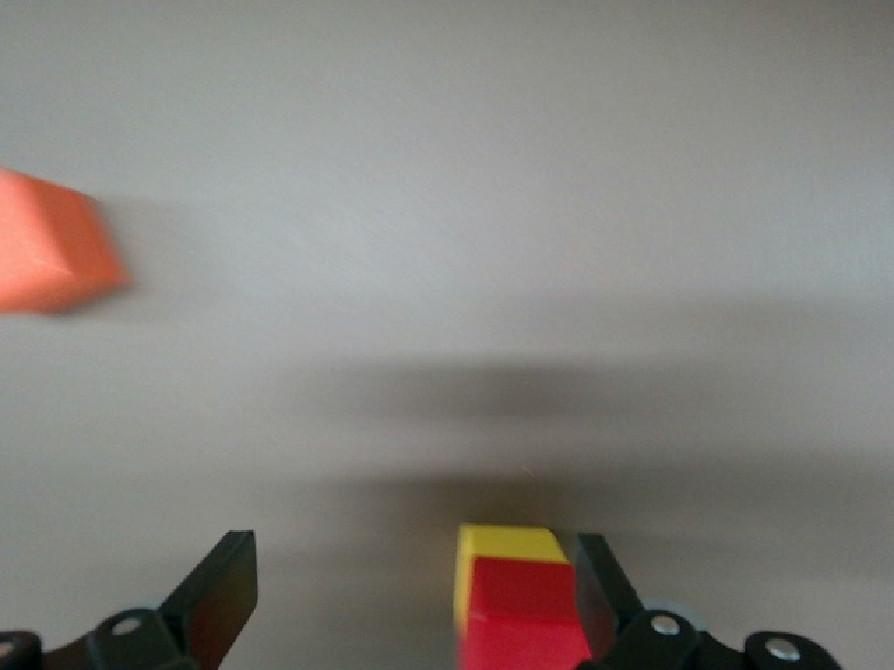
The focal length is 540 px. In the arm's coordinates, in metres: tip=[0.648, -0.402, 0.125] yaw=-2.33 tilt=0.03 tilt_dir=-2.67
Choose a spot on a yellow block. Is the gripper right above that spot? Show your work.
Yellow block: pixel (509, 543)
Where the gripper would land: (425, 429)
Gap right in the image: about 0.042 m
Gap up in the image: about -0.053 m
Image right, in the arm's axes = (cos(yaw), sin(yaw)) = (cos(-2.33), sin(-2.33)) = (-0.688, -0.725)
Image up, in the arm's axes = (-sin(yaw), cos(yaw)) = (0.725, -0.688)
Move = gap right * image right + gap up * image up = 0.042 * (-0.688, -0.725) + (-0.053) * (0.725, -0.688) = (-0.067, 0.006) m
New position = tip + move = (0.648, -0.402) + (-0.067, 0.006) = (0.581, -0.396) m
Distance to move = sqrt((-0.067)^2 + 0.006^2) = 0.067 m
Lined up (within 0.02 m)? 0.067 >= 0.02, so no
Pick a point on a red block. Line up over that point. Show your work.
Red block: pixel (520, 623)
Where the gripper would land: (425, 429)
Gap right in the image: about 0.038 m
Gap up in the image: about -0.051 m
Image right, in the arm's axes = (cos(yaw), sin(yaw)) = (cos(-2.33), sin(-2.33)) = (-0.688, -0.725)
Image up, in the arm's axes = (-sin(yaw), cos(yaw)) = (0.725, -0.688)
Move = gap right * image right + gap up * image up = 0.038 * (-0.688, -0.725) + (-0.051) * (0.725, -0.688) = (-0.063, 0.008) m
New position = tip + move = (0.648, -0.402) + (-0.063, 0.008) = (0.585, -0.394) m
Distance to move = sqrt((-0.063)^2 + 0.008^2) = 0.064 m
Lined up before moving (within 0.02 m)? 0.064 >= 0.02, so no
